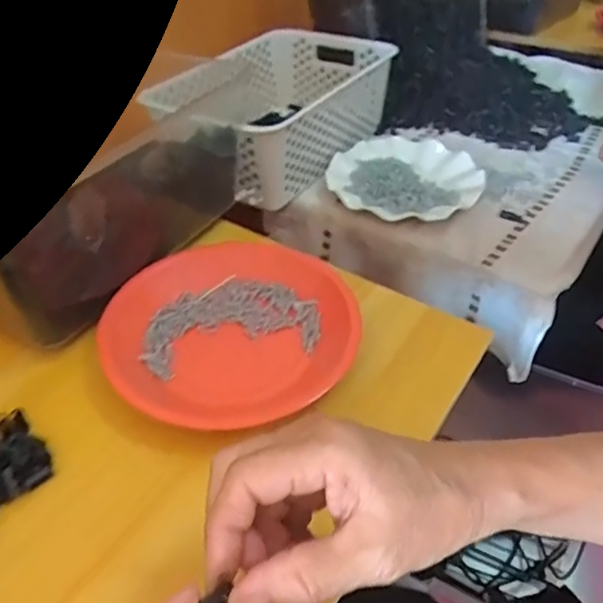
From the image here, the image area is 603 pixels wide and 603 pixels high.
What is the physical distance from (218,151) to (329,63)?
1.201ft

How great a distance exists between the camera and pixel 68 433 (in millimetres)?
372

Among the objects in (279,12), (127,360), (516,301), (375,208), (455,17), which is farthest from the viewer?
(279,12)

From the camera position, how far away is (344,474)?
0.747 feet

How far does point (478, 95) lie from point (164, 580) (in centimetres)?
78.1

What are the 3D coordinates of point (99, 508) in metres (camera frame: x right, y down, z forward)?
(-0.124, 0.127, 0.336)

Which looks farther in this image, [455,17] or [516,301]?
[455,17]

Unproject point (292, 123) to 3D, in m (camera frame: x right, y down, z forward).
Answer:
(-0.010, -0.192, 0.588)

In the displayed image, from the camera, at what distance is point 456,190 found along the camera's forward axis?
659 mm

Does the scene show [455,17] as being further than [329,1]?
Yes

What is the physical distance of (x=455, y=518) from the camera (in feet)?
0.78

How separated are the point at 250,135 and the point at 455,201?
0.24 meters

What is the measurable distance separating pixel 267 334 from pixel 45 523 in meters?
0.20

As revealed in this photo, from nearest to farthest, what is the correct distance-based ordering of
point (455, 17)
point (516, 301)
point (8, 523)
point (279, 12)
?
point (8, 523) < point (516, 301) < point (455, 17) < point (279, 12)

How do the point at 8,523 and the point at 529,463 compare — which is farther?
the point at 8,523

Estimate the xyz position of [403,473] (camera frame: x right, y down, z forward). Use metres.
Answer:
(0.044, 0.073, 0.233)

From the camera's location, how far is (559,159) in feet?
2.37

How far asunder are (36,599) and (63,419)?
0.12 m

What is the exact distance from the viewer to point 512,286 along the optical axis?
54.6cm

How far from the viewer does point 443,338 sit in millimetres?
481

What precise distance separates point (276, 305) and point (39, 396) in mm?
193

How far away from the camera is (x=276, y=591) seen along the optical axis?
216 mm

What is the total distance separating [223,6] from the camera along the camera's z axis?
1.09 meters
